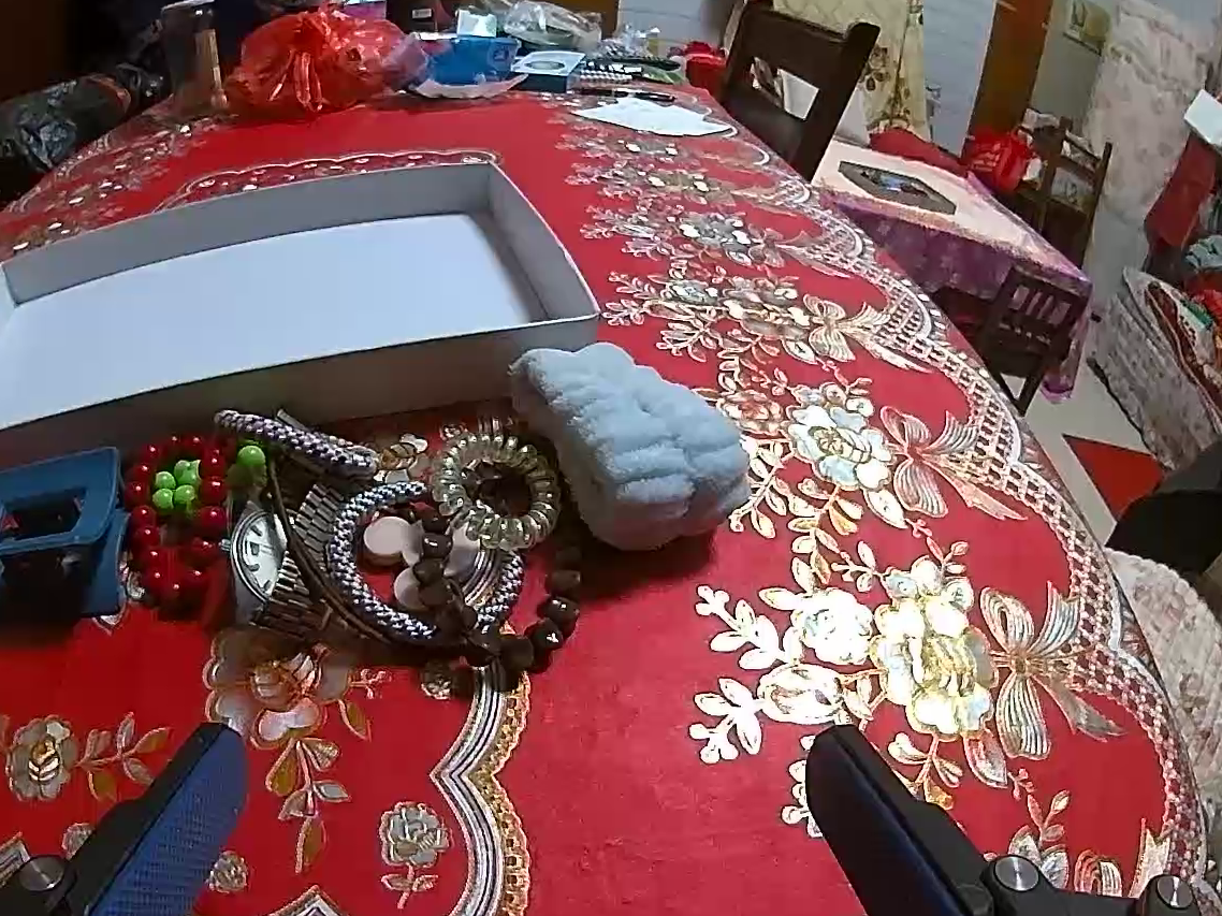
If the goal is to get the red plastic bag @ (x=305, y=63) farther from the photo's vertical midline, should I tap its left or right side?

right

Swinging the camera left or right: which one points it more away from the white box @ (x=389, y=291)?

right

